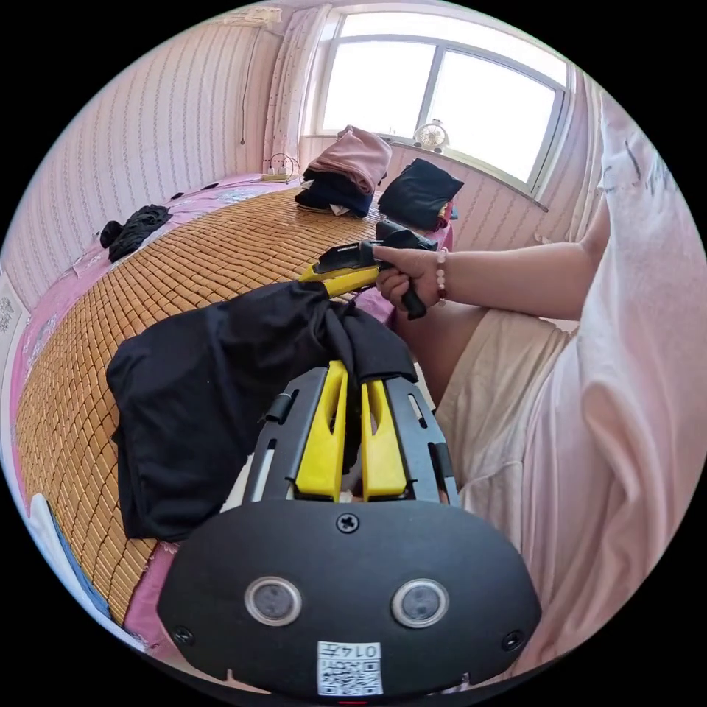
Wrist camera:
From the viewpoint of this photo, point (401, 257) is 22.7 cm away.
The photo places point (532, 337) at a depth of 16.3 cm.
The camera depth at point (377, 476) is 6.3 cm.
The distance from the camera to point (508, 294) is 17.9 cm.
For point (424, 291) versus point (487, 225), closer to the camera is point (424, 291).
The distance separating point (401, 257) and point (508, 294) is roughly 13.0 cm.
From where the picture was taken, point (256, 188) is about 76.0 cm away.
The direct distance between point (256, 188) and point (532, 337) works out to 123.9 cm.
